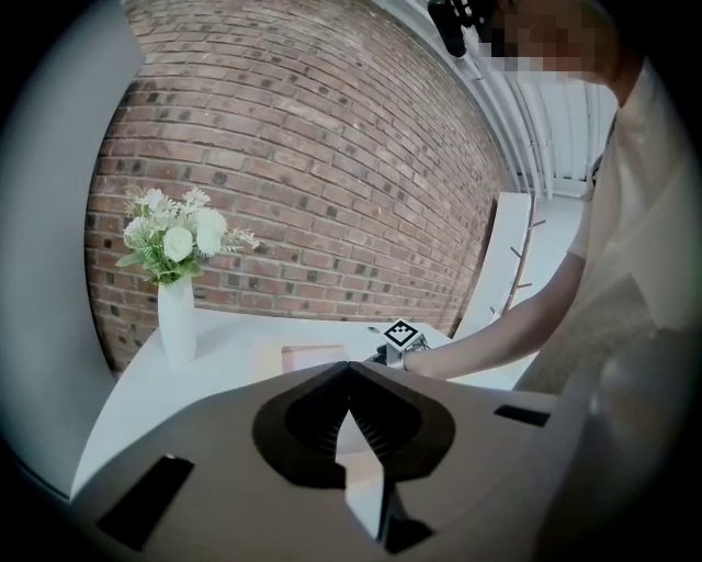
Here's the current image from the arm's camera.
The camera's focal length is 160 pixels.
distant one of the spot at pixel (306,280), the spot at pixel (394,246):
The spot at pixel (394,246)
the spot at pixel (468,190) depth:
34.7 inches
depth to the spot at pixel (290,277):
21.8 inches
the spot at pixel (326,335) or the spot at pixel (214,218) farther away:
The spot at pixel (326,335)
